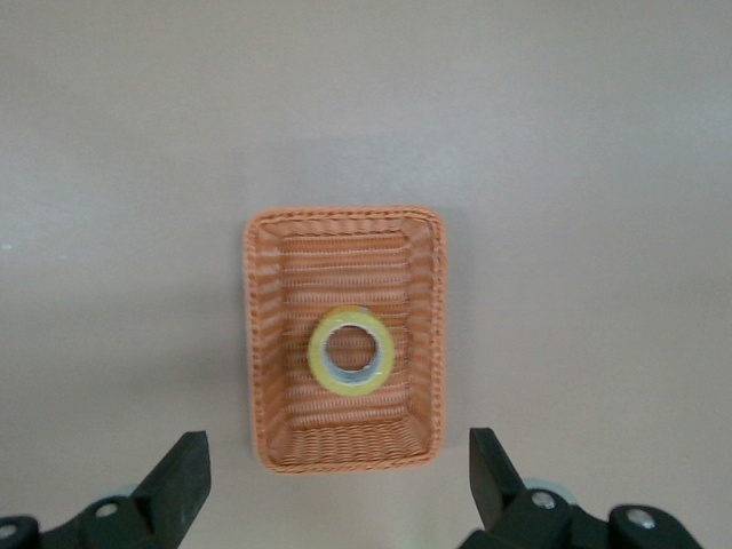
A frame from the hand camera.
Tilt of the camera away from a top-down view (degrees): 8
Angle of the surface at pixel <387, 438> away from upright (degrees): 21
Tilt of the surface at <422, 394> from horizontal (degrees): 67
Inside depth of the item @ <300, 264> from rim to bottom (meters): 0.066
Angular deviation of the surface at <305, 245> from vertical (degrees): 86
